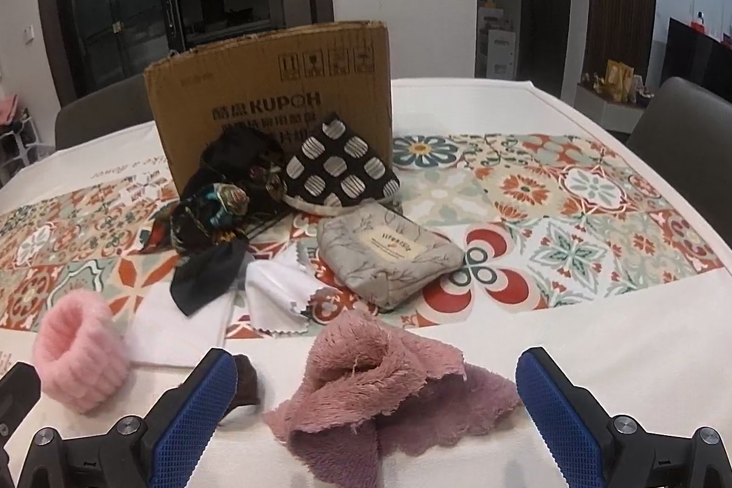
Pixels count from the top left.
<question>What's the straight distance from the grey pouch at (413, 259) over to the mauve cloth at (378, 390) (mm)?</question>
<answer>About 113 mm.</answer>
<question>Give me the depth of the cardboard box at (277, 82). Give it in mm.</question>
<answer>About 271 mm.</answer>
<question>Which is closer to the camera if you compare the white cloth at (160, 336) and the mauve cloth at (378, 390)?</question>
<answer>The mauve cloth.</answer>
